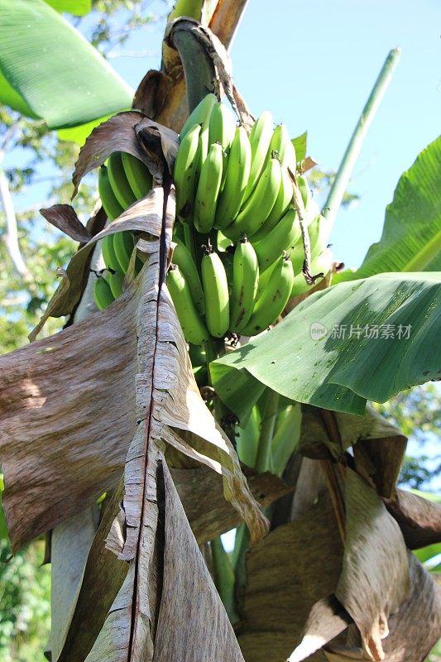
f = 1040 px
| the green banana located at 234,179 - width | 4 cm |
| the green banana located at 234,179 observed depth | 169 cm |
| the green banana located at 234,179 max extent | 17 cm |
